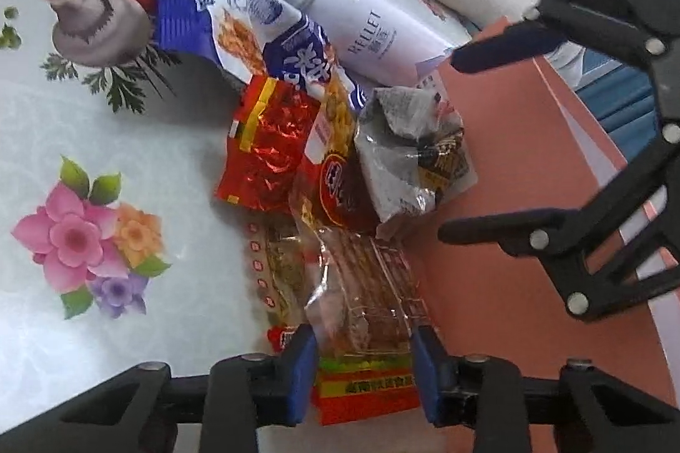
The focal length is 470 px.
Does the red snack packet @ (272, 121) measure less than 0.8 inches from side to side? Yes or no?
no
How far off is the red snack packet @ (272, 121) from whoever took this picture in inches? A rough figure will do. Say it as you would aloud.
seven inches
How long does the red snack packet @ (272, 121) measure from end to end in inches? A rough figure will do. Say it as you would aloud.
two inches
